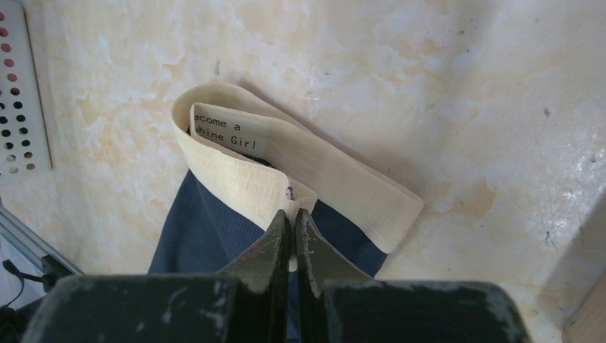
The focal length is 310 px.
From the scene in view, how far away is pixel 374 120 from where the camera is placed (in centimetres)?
16.3

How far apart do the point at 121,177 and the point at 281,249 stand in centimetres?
27.8

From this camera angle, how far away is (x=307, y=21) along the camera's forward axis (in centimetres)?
16.8

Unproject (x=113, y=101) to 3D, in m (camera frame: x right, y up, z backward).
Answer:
(-0.174, 0.067, -0.281)

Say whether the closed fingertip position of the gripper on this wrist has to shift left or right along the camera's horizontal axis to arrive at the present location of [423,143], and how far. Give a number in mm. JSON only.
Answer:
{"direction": "right", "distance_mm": 64}

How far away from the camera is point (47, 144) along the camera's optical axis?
14.71 inches

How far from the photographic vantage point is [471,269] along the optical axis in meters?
0.16

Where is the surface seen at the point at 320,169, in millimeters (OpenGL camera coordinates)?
(10, 2, -181)

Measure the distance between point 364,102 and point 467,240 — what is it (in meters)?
0.09

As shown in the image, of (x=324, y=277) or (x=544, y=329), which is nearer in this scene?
(x=324, y=277)

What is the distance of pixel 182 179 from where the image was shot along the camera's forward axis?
25.9cm

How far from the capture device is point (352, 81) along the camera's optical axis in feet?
0.54

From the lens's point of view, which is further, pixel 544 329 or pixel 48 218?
pixel 48 218

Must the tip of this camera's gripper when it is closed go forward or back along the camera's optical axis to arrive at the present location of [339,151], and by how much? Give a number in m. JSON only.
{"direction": "forward", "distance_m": 0.025}

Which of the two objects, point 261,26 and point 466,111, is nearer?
point 466,111

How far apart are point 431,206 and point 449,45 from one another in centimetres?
7.8

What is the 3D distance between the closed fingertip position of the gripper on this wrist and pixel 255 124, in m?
0.06

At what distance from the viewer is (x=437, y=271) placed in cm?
16.6

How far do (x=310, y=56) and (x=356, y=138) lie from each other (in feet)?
0.17

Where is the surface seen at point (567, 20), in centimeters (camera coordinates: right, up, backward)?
(10.0, 5.8, -11.5)

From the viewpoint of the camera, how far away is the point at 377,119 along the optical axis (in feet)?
0.53

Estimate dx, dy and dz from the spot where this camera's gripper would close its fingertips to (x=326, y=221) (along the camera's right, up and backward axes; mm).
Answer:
(18, -8, -37)

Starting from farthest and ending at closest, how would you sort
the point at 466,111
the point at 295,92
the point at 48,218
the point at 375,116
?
the point at 48,218
the point at 295,92
the point at 375,116
the point at 466,111

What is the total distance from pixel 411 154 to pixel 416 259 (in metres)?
0.06

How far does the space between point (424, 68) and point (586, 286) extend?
12.0 cm

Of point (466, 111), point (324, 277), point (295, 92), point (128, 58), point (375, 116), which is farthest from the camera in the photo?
point (128, 58)

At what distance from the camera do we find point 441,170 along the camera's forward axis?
0.500 feet
